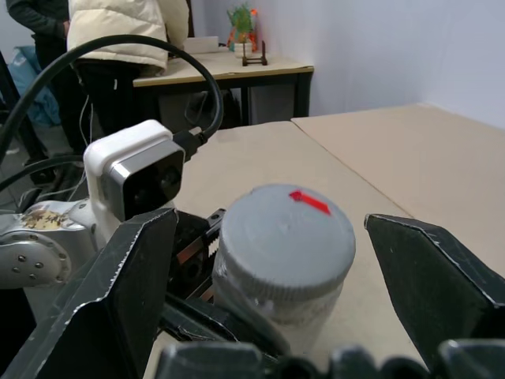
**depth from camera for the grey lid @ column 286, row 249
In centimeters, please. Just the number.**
10.9

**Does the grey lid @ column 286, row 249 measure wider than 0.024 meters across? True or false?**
True.

